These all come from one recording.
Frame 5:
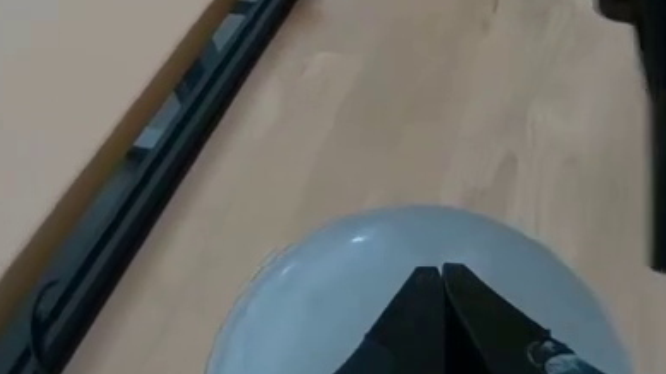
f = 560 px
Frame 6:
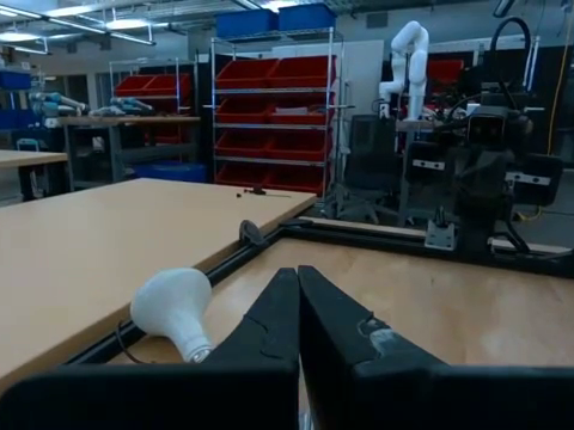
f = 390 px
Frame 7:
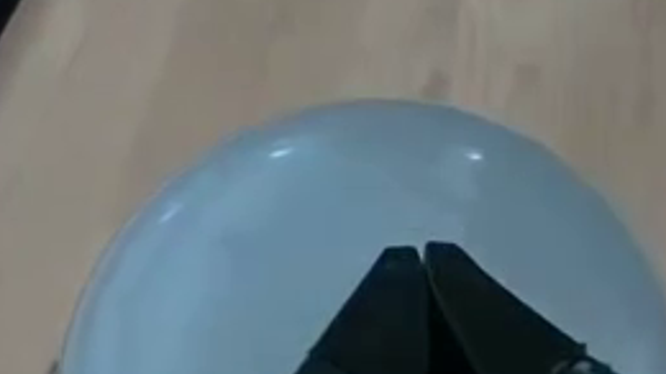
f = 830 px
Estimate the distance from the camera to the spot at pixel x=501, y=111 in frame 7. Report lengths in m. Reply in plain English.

The depth is 0.346 m.

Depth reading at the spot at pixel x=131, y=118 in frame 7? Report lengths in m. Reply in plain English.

It's 0.358 m away.

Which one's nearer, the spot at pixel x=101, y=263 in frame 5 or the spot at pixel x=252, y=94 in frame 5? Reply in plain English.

I'd say the spot at pixel x=101, y=263 in frame 5.

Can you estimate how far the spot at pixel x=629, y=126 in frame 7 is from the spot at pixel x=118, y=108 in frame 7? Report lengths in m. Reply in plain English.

0.216 m

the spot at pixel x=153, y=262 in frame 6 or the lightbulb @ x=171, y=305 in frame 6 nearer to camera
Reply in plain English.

That's the lightbulb @ x=171, y=305 in frame 6.

